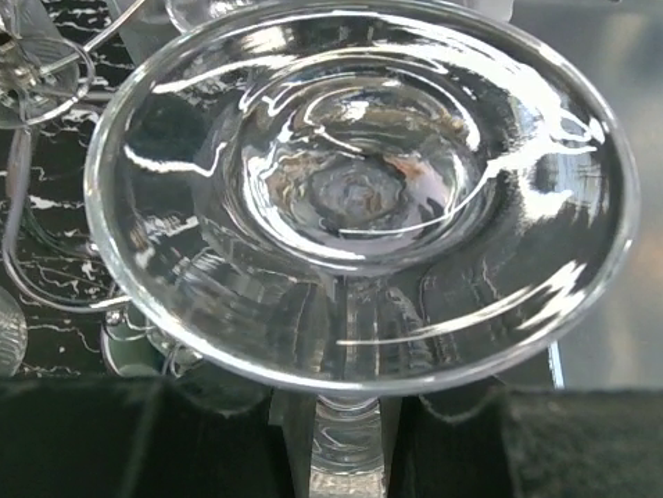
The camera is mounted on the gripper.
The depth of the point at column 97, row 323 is 518 mm.
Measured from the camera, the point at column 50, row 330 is 515 mm away.
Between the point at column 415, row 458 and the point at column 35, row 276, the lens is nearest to the point at column 415, row 458.
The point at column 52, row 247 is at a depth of 556 mm.
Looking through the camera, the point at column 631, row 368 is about 498 mm away.
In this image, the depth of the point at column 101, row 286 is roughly 538 mm.
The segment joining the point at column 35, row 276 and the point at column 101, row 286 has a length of 67 mm.
